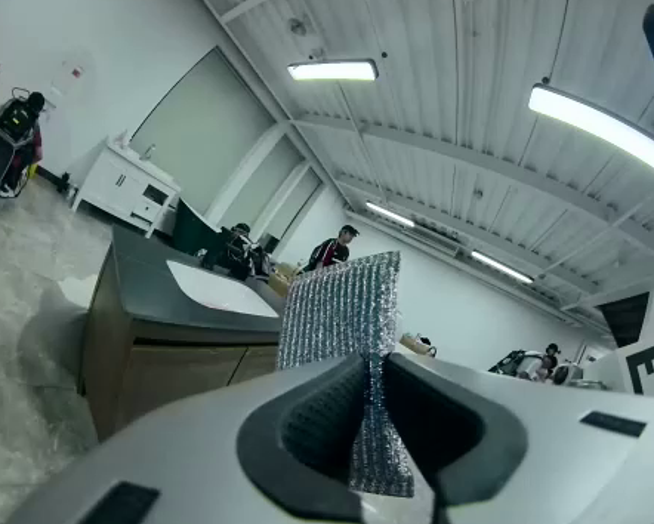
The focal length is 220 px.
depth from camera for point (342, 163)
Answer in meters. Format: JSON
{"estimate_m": 4.21}
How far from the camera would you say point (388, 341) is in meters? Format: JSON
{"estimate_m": 0.10}
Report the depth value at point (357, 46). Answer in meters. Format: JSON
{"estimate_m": 1.59}
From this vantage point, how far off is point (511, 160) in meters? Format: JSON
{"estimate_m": 1.64}
